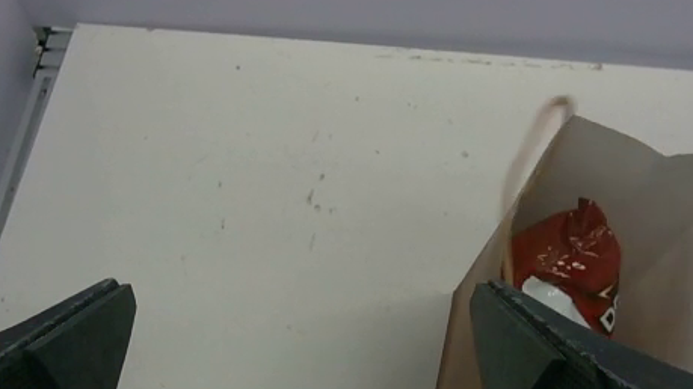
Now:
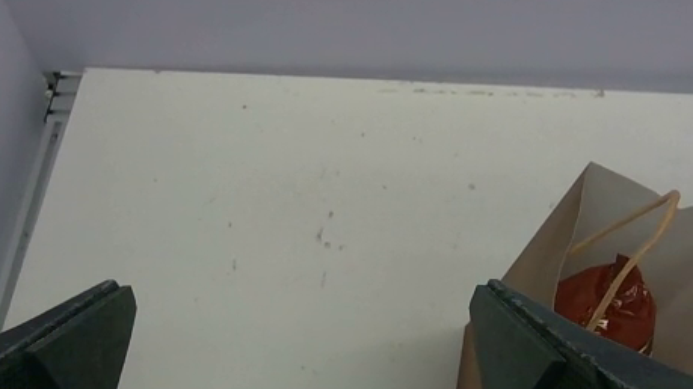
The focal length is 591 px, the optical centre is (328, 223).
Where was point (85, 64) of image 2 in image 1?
[76, 19]
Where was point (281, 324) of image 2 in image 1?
[268, 285]
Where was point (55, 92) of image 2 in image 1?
[45, 48]
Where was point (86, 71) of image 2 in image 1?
[77, 27]
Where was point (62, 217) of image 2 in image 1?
[50, 173]
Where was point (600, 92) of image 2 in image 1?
[597, 65]
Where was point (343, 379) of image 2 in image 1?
[329, 340]
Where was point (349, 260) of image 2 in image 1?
[339, 223]
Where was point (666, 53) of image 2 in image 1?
[666, 26]
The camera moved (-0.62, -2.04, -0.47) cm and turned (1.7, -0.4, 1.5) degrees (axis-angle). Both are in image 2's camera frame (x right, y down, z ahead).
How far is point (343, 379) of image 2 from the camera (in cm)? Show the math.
Match in image 1: (329, 340)
Lens distortion: small
Corrected for the turn = (329, 340) rotated by (-1.7, 0.4, -1.5) degrees = (336, 358)
Shift in y = 358 − 379 = -21 px
Pixels from centre = 358 − 223 = 135 px
Depth = (focal length × move down − pixels from centre × move ahead) ÷ shift = (591 × (-2.04) − 135 × (-0.47)) ÷ (-21) = (-1205.64 − (-63.45)) ÷ (-21) = -1142.19 ÷ (-21) = 54.4 cm
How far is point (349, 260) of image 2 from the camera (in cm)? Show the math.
Match in image 1: (339, 223)
Lens distortion: small
Corrected for the turn = (339, 223) rotated by (-1.7, 0.4, -1.5) degrees = (343, 240)
Shift in y = 240 − 260 = -20 px
Pixels from centre = 240 − 223 = 17 px
Depth = (focal length × move down − pixels from centre × move ahead) ÷ shift = (591 × (-2.04) − 17 × (-0.47)) ÷ (-20) = (-1205.64 − (-7.99)) ÷ (-20) = -1197.65 ÷ (-20) = 59.9 cm
